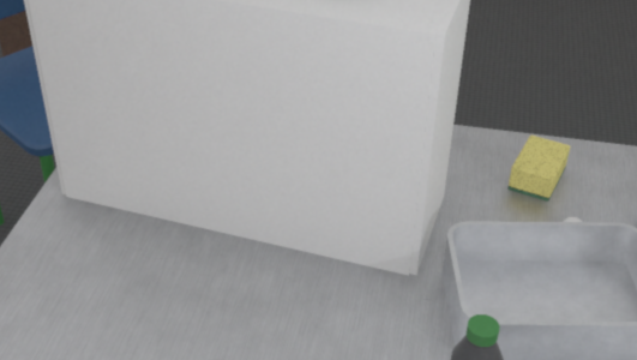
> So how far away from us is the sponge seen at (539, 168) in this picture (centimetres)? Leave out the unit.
124.8
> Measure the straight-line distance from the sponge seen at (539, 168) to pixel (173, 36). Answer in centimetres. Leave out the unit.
53.3
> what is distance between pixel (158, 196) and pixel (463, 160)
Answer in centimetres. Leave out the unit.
44.6
